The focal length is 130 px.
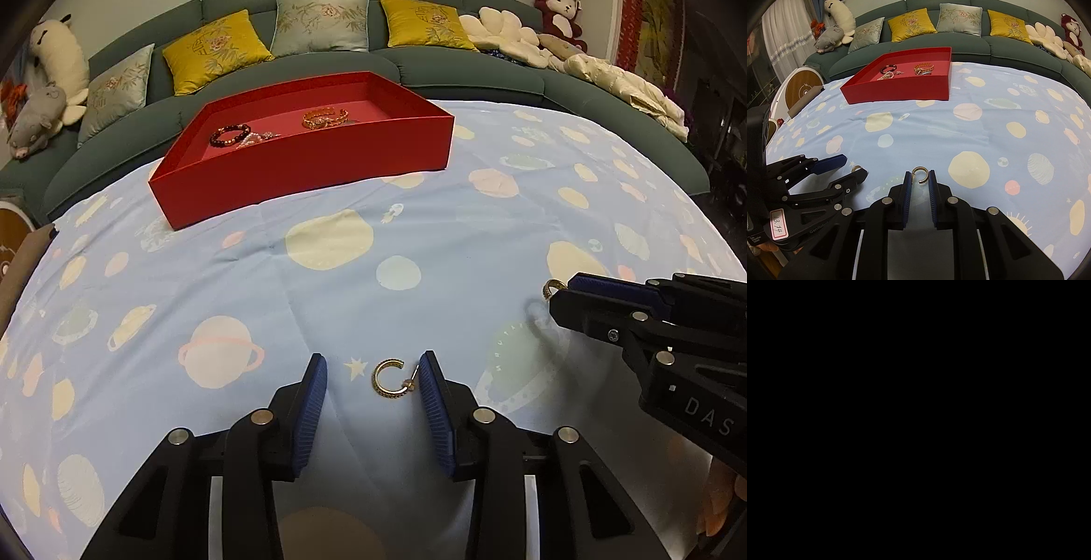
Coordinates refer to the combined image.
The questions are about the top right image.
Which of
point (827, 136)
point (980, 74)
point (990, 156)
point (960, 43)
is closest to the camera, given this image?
point (990, 156)

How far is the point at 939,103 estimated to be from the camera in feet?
0.740

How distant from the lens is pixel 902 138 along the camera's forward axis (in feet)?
0.616

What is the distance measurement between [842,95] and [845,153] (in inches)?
9.99

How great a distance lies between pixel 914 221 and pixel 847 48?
67.53 inches

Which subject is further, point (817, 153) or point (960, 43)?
point (960, 43)

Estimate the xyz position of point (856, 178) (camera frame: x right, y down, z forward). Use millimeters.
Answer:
(-73, 45, 140)

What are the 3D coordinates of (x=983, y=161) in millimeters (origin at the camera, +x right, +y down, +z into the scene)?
(75, 25, 143)

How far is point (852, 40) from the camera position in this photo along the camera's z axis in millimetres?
1068

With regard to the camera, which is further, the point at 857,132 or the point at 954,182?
the point at 857,132

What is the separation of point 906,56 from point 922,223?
1.500 feet

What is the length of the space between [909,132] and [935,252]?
15.5 centimetres

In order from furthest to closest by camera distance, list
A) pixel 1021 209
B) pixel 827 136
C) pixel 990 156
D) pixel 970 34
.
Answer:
pixel 970 34 → pixel 827 136 → pixel 990 156 → pixel 1021 209

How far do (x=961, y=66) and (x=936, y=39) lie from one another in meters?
0.668

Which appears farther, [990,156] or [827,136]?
[827,136]

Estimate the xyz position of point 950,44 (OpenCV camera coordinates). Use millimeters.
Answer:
(207, -632, 706)

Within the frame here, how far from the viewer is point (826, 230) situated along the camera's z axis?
4.5 cm

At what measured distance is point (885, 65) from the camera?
16.49 inches

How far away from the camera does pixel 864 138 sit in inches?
7.94

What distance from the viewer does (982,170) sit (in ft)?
0.448

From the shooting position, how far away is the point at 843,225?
2.02 inches

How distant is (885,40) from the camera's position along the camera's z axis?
1084mm

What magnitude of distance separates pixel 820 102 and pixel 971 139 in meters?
0.481
